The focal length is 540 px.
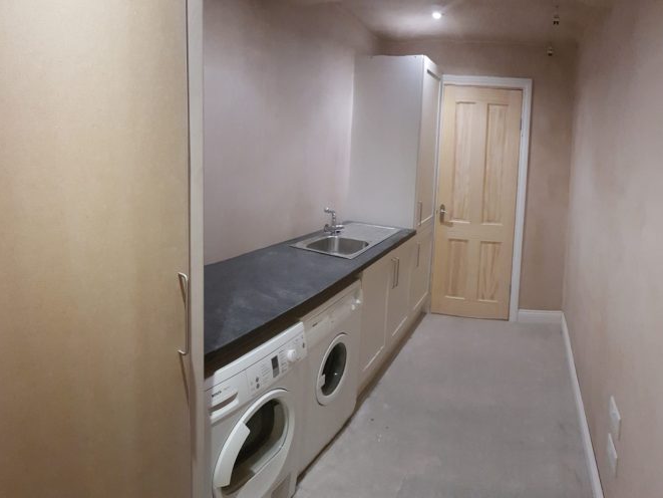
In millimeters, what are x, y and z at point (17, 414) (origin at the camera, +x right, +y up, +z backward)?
(-530, -278, -922)

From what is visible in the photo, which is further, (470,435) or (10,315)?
(470,435)

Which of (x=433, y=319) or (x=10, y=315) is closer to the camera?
(x=10, y=315)

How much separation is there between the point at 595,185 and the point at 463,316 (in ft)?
7.19

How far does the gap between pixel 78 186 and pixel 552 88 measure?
441 cm

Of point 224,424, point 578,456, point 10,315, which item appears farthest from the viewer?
point 578,456

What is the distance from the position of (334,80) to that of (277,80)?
2.66 feet

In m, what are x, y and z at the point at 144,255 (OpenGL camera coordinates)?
(-0.41, -0.01, -1.20)

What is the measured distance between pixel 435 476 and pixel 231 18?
2.31 meters

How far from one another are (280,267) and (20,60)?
6.02 feet

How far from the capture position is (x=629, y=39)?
2.25m

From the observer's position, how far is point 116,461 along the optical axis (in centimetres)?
119

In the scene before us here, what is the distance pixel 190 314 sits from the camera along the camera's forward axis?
139cm

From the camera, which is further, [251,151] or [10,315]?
[251,151]

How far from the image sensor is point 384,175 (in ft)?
13.4

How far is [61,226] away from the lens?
97cm

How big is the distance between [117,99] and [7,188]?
30cm

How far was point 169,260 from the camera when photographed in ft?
4.22

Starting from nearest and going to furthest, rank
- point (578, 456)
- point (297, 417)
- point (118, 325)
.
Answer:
point (118, 325) < point (297, 417) < point (578, 456)

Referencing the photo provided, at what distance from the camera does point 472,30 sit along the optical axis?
4.13 meters

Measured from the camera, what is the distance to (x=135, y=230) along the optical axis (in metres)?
1.16

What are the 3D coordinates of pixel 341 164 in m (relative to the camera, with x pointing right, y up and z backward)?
(0.07, 0.63, -4.03)

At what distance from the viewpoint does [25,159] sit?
891 mm
